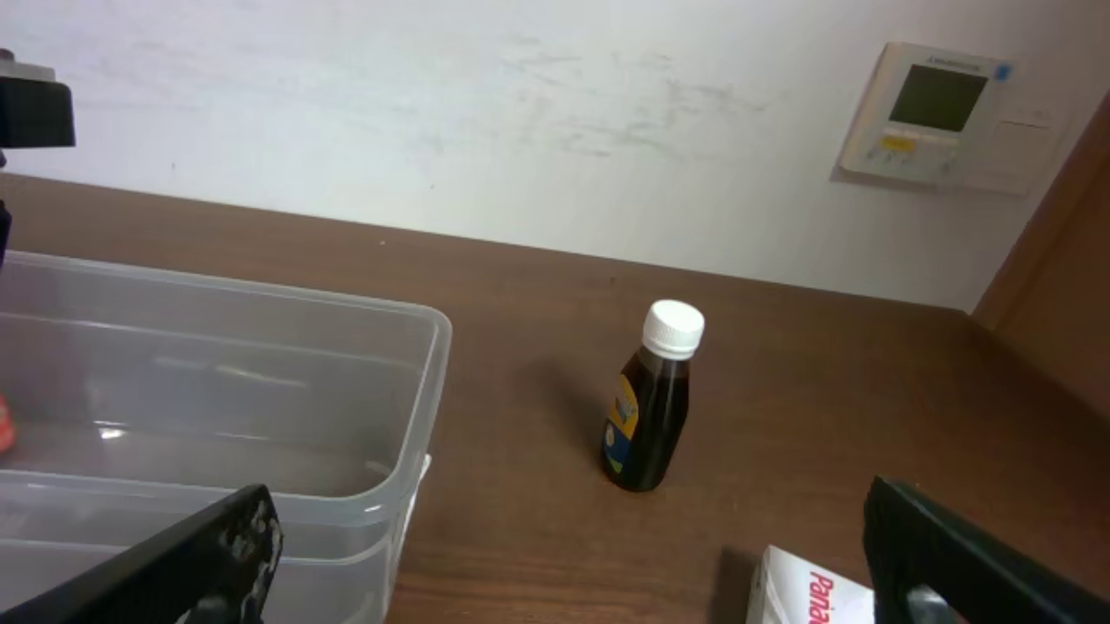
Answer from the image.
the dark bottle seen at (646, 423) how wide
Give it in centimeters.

3.9 cm.

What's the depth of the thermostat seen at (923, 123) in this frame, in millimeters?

591 mm.

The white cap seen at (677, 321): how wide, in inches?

1.2 in.

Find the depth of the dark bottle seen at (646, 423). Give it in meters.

0.313 m.

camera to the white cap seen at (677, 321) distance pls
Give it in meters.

0.294 m.

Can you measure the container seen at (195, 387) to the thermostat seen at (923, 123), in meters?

0.696 m.

